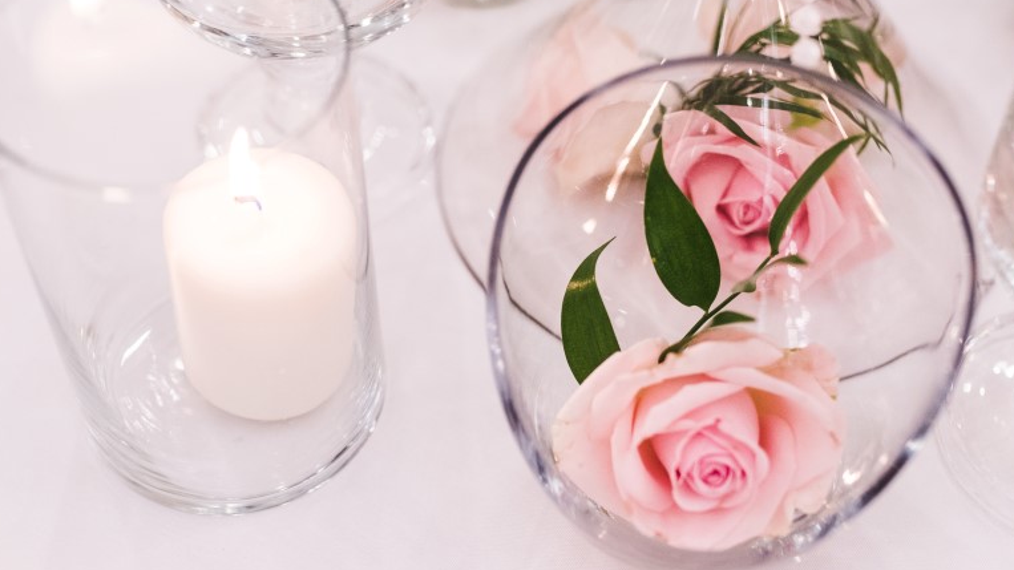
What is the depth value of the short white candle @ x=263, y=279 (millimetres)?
Around 539 mm
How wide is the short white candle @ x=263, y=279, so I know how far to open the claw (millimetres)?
Around 49 mm
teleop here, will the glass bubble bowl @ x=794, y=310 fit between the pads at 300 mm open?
Yep
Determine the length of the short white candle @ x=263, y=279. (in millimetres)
Around 77 mm
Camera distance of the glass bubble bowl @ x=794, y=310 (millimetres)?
Around 540 mm
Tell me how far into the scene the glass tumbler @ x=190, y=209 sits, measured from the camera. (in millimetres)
Around 533 mm
